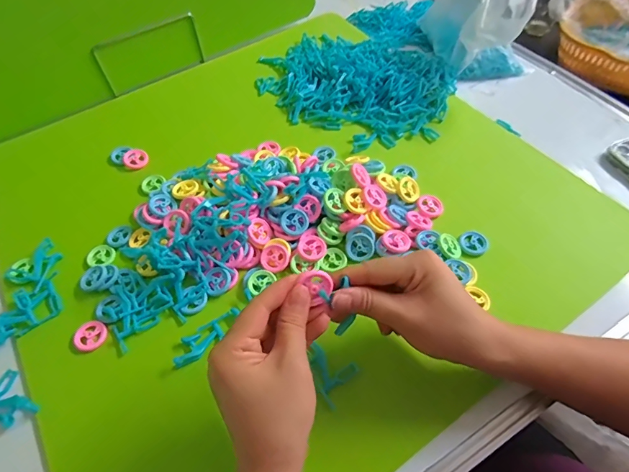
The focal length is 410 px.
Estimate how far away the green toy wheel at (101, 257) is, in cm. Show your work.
Endpoints: (86, 257), (116, 253)
Real size ≈ 3.3 cm
Size in the image = √((116 − 86)² + (257 − 253)²) = 30 px
Distance from the camera = focal length × real size / size in the image = 410 × 3.3 / 30 = 45.1 cm
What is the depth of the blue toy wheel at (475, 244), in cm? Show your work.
Endpoints: (459, 244), (488, 244)
Real size ≈ 3.1 cm
Size in the image = 488 − 459 = 29 px
Distance from the camera = focal length × real size / size in the image = 410 × 3.1 / 29 = 43.8 cm
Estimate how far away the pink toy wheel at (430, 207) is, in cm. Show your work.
Endpoints: (417, 206), (443, 206)
Real size ≈ 3.0 cm
Size in the image = 443 − 417 = 26 px
Distance from the camera = focal length × real size / size in the image = 410 × 3.0 / 26 = 47.3 cm
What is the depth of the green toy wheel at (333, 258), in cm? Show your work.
Endpoints: (315, 264), (347, 264)
Real size ≈ 3.3 cm
Size in the image = 347 − 315 = 32 px
Distance from the camera = focal length × real size / size in the image = 410 × 3.3 / 32 = 42.3 cm
